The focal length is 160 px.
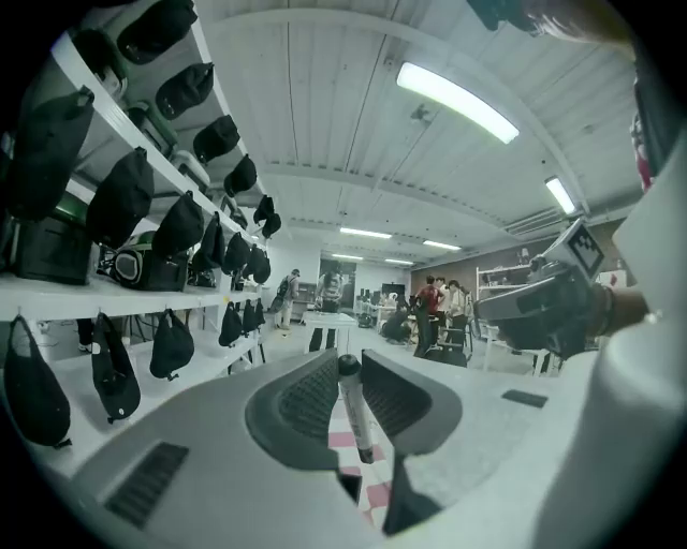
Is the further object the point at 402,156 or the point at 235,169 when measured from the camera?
the point at 402,156

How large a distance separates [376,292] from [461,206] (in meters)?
3.111

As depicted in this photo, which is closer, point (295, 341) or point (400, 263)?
point (295, 341)

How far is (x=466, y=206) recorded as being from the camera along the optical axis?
8.273 feet

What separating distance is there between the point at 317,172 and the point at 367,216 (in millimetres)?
1665

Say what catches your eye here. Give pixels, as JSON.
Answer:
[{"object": "pen", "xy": [357, 424]}]

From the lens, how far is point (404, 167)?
77.51 inches

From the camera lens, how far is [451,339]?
169.0cm

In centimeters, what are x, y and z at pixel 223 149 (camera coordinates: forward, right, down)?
(47.1, -49.4, -50.0)

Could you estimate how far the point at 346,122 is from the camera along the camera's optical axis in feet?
4.514

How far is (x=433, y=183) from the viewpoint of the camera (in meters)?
2.175

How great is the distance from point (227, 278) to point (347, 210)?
2.673 m

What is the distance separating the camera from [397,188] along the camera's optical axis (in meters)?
2.291

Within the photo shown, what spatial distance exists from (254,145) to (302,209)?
185.8cm

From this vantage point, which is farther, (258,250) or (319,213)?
(319,213)

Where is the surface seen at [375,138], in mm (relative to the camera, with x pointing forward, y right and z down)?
(1560, 348, -1558)

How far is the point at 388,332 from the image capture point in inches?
143.30

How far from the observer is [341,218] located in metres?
3.728
